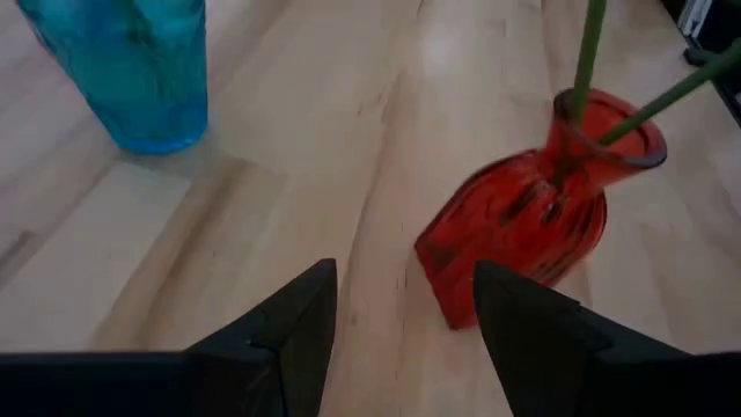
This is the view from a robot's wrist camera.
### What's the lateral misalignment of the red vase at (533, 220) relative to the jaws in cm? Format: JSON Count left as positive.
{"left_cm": -5}

